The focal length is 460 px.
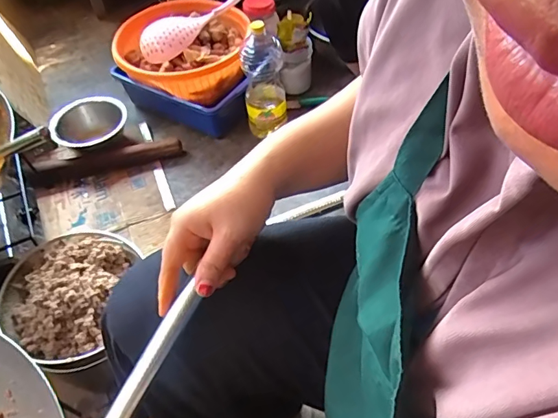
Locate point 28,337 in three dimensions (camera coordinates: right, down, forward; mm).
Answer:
(-413, 212, 754)

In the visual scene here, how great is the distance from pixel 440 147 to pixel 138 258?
74.6 cm

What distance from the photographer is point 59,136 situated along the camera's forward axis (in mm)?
1185

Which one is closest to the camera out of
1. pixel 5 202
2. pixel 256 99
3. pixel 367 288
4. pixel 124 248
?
pixel 367 288

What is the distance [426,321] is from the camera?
261 millimetres

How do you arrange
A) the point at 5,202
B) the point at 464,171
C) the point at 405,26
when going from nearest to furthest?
the point at 464,171, the point at 405,26, the point at 5,202

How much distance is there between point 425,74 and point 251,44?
87.0cm

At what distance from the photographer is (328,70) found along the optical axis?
52.43 inches

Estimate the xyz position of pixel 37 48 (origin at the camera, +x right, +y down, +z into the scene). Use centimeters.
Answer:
(-83.7, -55.9, 158.5)

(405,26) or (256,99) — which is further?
(256,99)

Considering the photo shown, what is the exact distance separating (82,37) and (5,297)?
1211 millimetres

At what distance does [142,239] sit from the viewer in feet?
3.443

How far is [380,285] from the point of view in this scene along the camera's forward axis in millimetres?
282

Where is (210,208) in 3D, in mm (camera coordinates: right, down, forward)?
(-55, -1, 372)

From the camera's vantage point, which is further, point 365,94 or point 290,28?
point 290,28

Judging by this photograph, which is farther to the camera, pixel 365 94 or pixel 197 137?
pixel 197 137

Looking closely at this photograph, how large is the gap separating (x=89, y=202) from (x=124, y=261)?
35.4cm

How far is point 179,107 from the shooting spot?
1.236 metres

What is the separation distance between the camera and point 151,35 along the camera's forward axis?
3.993ft

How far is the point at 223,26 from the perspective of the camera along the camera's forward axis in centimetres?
127.4

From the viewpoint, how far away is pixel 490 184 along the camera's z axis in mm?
232

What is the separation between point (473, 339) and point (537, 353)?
34 mm

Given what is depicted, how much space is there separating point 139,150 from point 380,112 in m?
0.990
